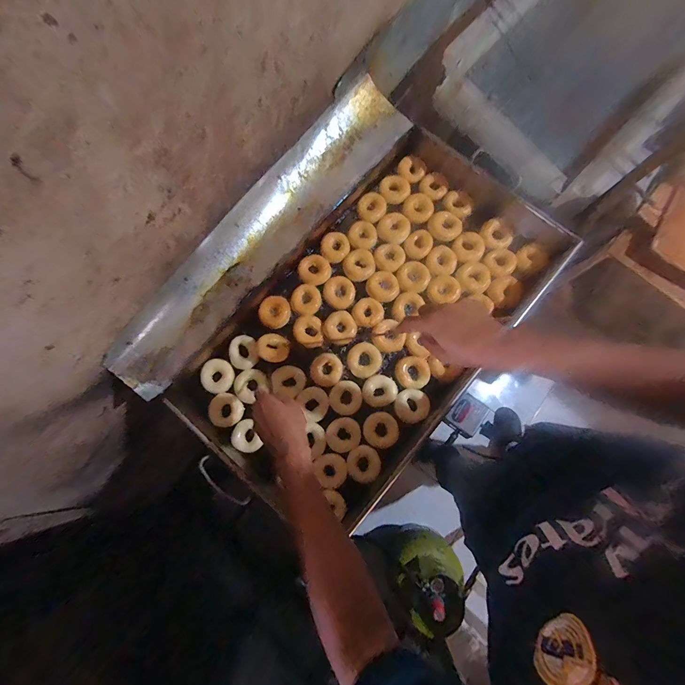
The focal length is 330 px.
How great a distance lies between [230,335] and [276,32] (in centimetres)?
54.1

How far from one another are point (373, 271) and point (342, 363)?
236mm

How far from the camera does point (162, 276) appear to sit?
2.025ft

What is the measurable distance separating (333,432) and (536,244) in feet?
2.186

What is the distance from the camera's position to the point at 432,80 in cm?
92.8

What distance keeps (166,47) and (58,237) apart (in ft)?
0.858

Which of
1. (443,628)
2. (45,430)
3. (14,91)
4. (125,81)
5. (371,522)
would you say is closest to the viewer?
(14,91)

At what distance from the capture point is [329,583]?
0.423 metres

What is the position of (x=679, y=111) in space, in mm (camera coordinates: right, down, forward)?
(900, -619, 873)

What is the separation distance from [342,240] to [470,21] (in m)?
0.636

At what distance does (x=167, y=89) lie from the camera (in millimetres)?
404

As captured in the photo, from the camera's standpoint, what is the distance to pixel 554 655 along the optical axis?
231 mm

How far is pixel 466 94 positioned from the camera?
80.3 centimetres

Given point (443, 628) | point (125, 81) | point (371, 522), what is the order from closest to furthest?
point (125, 81) → point (443, 628) → point (371, 522)

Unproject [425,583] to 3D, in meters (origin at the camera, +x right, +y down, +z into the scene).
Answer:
(0.262, 0.758, 1.025)

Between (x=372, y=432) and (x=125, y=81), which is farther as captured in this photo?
(x=372, y=432)

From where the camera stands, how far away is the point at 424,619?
98.7cm

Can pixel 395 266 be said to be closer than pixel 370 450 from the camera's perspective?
No

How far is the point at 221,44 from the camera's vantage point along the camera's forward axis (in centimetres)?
42.7

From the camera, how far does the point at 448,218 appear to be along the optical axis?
2.652 feet

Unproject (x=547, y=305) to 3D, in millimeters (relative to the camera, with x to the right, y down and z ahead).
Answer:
(769, -140, 1227)

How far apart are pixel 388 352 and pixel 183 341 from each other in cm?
44.7

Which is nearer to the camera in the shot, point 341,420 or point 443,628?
point 341,420
